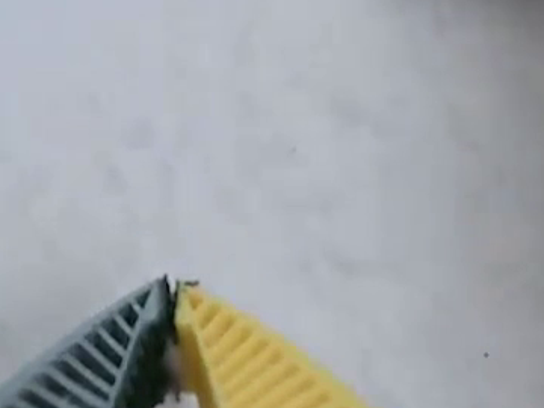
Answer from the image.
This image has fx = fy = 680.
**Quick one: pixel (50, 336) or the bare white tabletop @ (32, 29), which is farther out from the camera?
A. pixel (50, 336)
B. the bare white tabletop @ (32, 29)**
B.

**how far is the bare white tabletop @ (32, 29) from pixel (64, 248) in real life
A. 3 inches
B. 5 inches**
A.

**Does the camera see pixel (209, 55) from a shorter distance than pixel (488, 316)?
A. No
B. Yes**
A.

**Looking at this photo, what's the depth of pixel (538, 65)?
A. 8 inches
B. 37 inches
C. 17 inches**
A.

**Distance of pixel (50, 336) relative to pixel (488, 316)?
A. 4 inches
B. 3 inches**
A.

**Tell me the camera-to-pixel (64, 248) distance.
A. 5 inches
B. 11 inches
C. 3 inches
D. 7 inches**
D.

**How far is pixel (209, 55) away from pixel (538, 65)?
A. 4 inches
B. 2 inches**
A.

